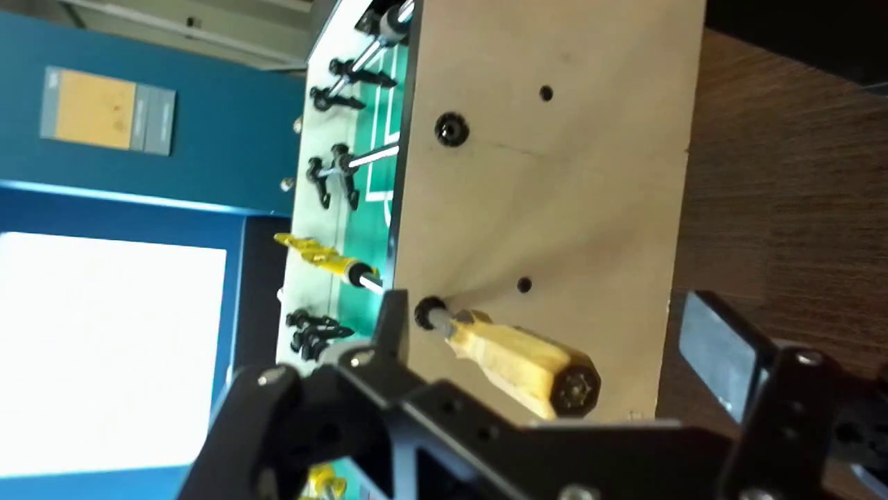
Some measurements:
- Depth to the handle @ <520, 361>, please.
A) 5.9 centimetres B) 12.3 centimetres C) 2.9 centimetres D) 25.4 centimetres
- D
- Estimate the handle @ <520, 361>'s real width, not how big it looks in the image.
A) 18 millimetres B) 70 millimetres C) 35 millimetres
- C
